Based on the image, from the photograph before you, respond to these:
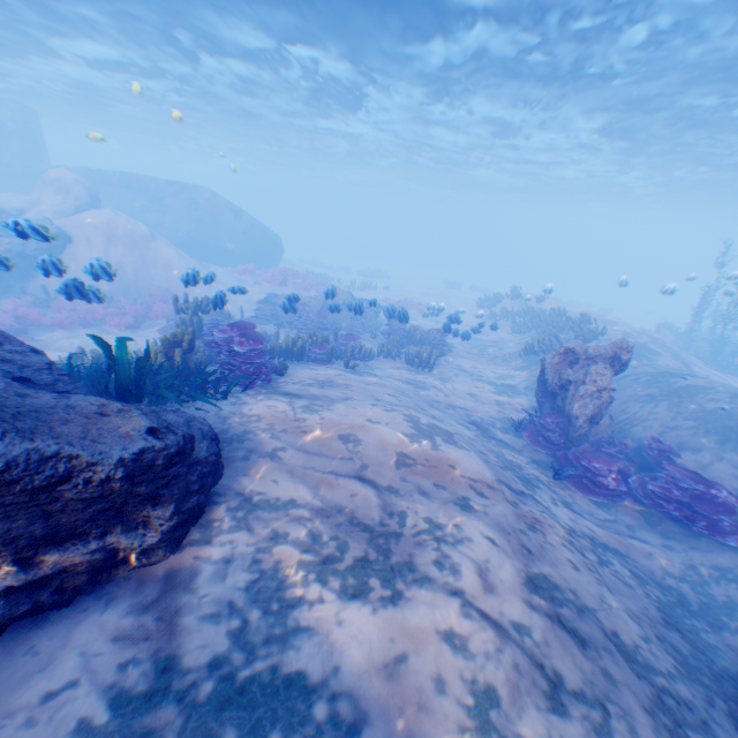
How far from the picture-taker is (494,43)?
1547 centimetres

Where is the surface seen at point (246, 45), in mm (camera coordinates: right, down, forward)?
(-6188, -16299, 18594)

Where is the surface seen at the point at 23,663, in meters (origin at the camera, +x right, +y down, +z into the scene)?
(-2.43, 2.07, 2.60)

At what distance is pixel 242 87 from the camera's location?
24516 millimetres

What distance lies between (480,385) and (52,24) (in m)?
28.1

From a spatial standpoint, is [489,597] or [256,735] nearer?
[256,735]

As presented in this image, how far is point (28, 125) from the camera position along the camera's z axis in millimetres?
30281

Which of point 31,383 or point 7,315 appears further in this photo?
point 7,315

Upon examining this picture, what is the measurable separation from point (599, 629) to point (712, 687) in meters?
1.74

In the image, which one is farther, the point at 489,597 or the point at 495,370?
the point at 495,370

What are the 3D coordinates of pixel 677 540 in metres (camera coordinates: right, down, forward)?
(5.52, 3.06, 6.60)

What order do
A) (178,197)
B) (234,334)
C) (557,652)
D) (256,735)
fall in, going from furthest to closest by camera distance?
(178,197) > (234,334) > (557,652) > (256,735)

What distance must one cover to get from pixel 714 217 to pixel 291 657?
71472 millimetres

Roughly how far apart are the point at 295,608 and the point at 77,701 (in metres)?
1.45

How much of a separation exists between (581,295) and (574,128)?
3737 cm

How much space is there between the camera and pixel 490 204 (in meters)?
68.8

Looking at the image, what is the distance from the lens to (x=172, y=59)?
21.5m

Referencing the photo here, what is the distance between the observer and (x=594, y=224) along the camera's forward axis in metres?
78.6

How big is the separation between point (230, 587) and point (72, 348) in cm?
1258

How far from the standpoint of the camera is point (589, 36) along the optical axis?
46.4ft

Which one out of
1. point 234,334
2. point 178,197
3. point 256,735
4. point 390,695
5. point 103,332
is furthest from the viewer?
point 178,197

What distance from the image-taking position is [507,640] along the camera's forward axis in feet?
10.1

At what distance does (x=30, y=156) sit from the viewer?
30422 millimetres
